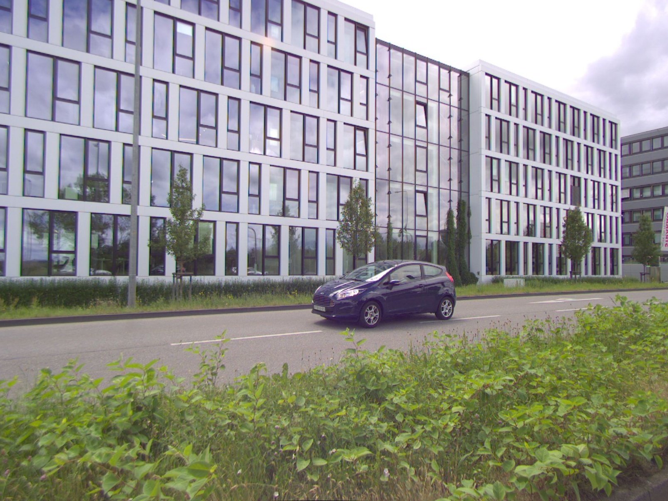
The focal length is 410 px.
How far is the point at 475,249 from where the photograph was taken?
118ft

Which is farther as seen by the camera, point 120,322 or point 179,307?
point 179,307

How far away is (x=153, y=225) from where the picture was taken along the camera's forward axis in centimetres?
2543

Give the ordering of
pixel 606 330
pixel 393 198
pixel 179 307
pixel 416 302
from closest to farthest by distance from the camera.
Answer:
pixel 606 330
pixel 416 302
pixel 179 307
pixel 393 198

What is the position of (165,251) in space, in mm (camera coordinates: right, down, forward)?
(-8974, 83, 21577)

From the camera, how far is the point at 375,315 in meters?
9.33

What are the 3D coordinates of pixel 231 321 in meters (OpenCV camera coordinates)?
(-2.34, 1.54, 9.25)

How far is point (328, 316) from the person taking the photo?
10.1m

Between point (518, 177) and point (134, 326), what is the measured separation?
38075mm

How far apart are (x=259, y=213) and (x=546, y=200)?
30.6 meters

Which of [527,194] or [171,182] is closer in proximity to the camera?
[171,182]

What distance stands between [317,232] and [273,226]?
5.32m

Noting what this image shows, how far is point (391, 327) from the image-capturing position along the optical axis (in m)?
8.85

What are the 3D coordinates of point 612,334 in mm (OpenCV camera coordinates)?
(3795, 1101, 5711)

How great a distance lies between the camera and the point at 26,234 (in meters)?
18.3

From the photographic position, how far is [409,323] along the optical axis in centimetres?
928

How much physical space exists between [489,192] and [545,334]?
3311 centimetres

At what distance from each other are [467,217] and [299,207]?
57.6ft

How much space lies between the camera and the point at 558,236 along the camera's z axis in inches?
1664

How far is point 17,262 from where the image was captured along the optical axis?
1817 centimetres

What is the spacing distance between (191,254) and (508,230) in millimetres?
29766

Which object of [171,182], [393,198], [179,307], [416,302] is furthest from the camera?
[393,198]

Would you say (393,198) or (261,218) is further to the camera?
(393,198)
